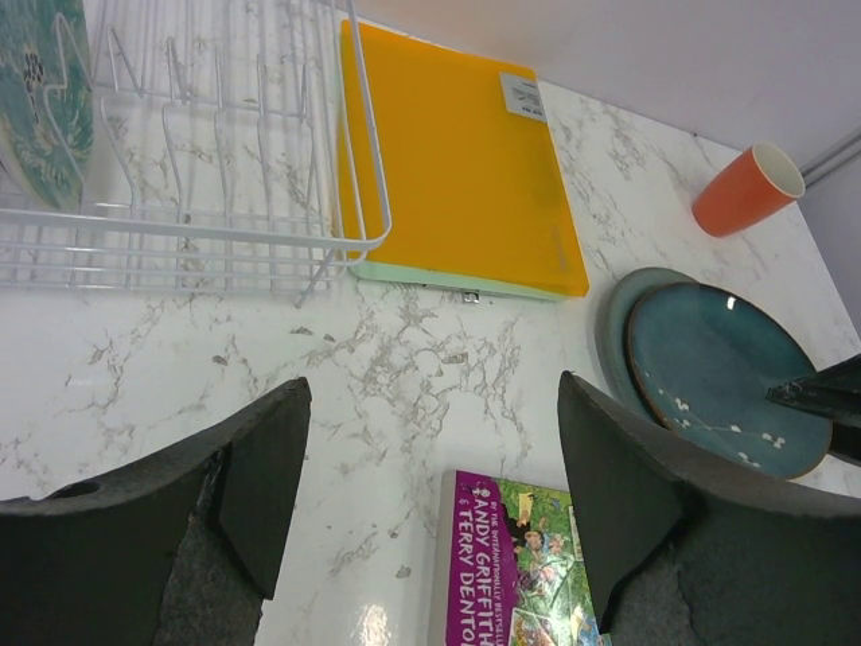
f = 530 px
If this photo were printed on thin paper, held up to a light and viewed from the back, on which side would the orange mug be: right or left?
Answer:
left
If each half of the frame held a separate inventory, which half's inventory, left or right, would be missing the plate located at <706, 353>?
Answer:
left
